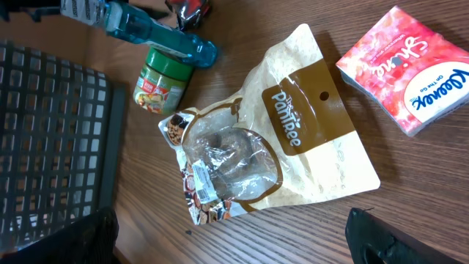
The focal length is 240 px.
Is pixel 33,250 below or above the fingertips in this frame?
In the frame, pixel 33,250 is below the fingertips.
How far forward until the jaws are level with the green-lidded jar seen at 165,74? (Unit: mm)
251 mm in the pointing direction.
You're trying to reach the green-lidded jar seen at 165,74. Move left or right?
My answer: left.
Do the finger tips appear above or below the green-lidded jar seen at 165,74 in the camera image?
The finger tips appear below the green-lidded jar seen at 165,74 in the camera image.
